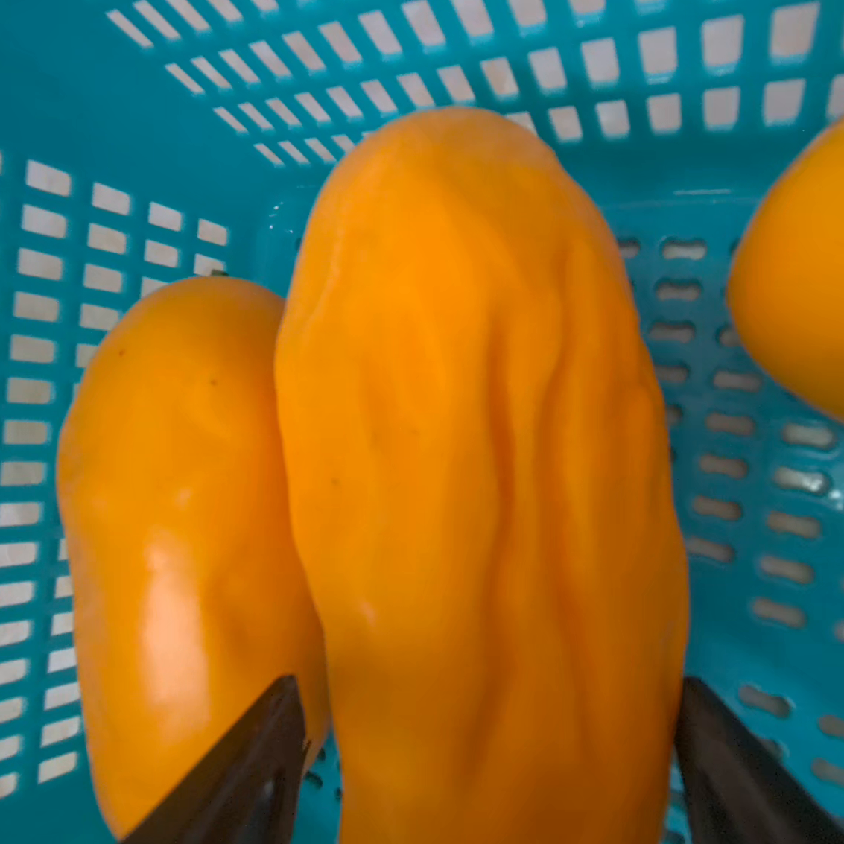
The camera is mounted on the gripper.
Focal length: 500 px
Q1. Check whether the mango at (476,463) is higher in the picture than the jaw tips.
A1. yes

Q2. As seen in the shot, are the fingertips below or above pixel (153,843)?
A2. above

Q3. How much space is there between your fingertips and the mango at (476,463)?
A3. 0.054 m

